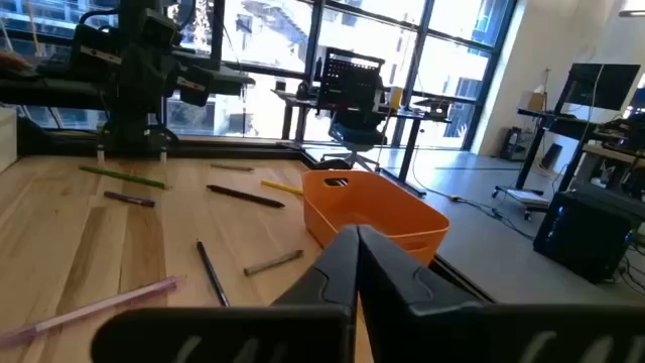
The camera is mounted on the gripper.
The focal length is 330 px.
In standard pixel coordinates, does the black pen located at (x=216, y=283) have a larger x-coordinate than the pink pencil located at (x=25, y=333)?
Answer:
yes
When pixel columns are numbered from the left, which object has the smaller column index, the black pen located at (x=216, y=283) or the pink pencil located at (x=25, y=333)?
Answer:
the pink pencil
